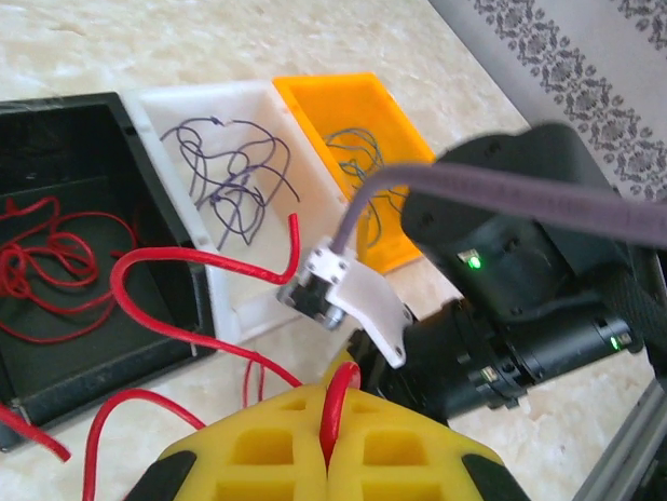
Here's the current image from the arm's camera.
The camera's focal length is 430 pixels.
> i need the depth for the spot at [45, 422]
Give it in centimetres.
The spot at [45, 422] sits about 21.5 cm away.
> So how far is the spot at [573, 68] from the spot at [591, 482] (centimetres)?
~56.2 cm
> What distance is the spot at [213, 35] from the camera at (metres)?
The depth is 0.465 m.
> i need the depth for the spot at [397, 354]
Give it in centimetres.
The spot at [397, 354] sits about 22.3 cm away.
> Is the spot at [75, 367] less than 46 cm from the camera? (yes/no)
yes
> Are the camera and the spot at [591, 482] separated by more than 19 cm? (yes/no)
yes
